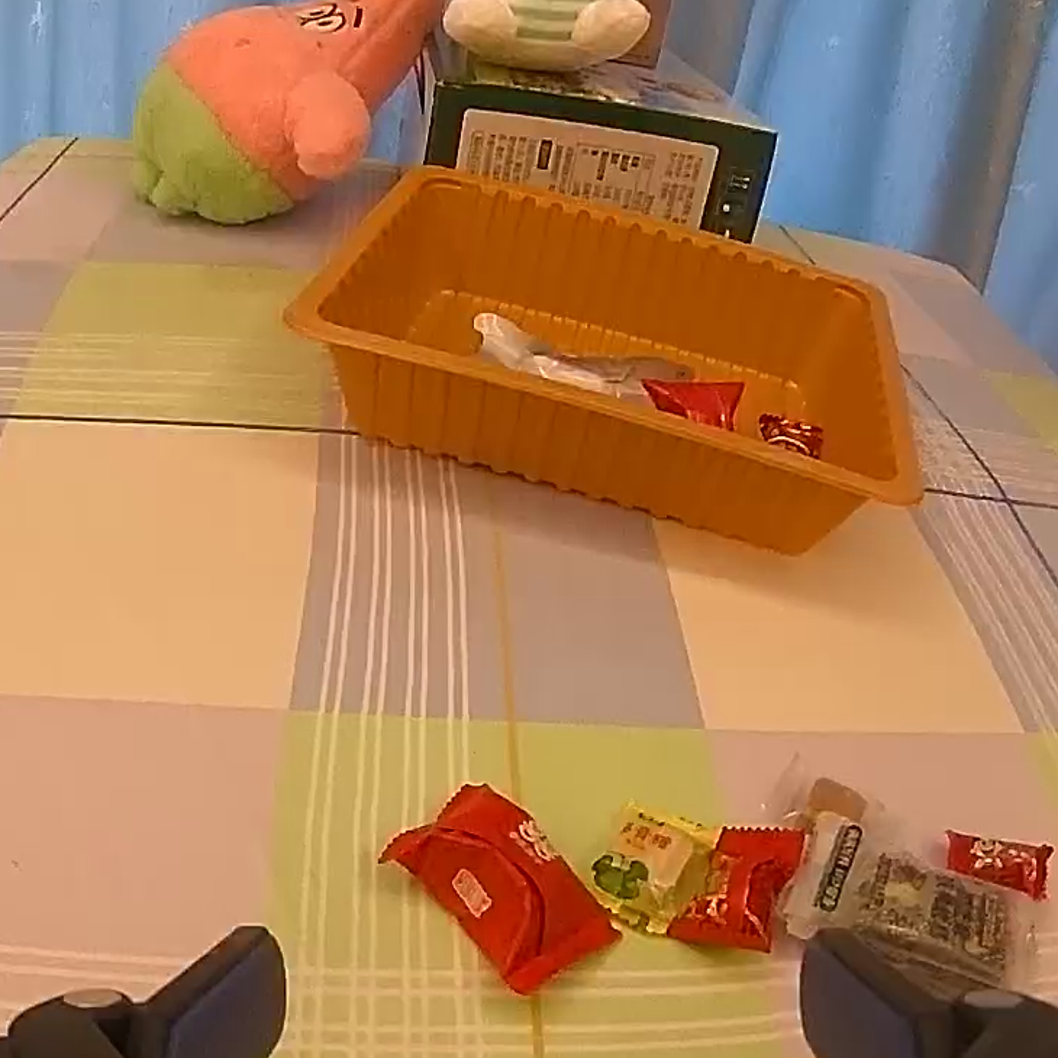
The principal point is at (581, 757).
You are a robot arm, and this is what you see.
Question: Tell me the coordinates of the large red snack packet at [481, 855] in the camera's frame of reference, where the axes are x right, y down, z forward, in centimetres.
Answer: (-1.8, 4.8, 30.0)

